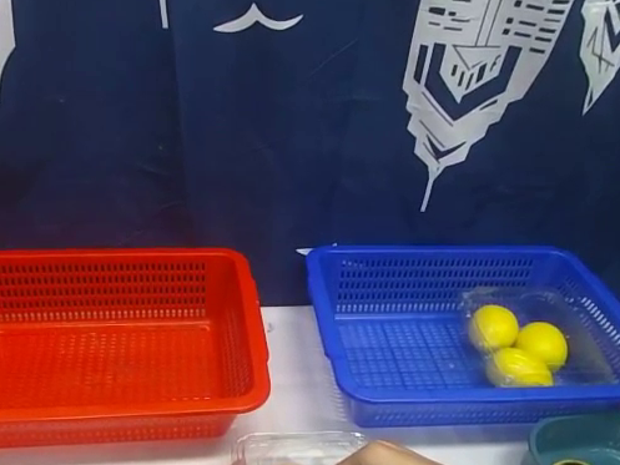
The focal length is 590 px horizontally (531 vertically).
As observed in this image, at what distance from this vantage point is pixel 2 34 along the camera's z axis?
50.1 cm

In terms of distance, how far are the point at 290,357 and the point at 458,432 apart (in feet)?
0.702

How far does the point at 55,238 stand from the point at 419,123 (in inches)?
16.73

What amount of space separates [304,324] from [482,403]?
0.795 ft

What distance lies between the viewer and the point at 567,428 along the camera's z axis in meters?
0.610

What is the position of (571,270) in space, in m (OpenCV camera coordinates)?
(0.322, 0.055, 0.764)

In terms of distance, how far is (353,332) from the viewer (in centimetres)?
74.3

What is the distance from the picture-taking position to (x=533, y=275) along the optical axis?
782mm

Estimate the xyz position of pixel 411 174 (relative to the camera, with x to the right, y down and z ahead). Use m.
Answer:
(0.112, -0.070, 0.693)

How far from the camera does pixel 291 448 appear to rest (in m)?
0.509

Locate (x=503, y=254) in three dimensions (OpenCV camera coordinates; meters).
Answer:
(0.239, 0.034, 0.765)

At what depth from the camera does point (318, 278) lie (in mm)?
677

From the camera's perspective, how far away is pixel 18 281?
67.1 cm

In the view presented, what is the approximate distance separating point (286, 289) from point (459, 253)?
0.220 m

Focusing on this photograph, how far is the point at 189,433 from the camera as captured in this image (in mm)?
557

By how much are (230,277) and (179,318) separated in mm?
112

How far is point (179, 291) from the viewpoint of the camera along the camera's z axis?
724 millimetres

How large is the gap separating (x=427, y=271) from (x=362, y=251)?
89 mm
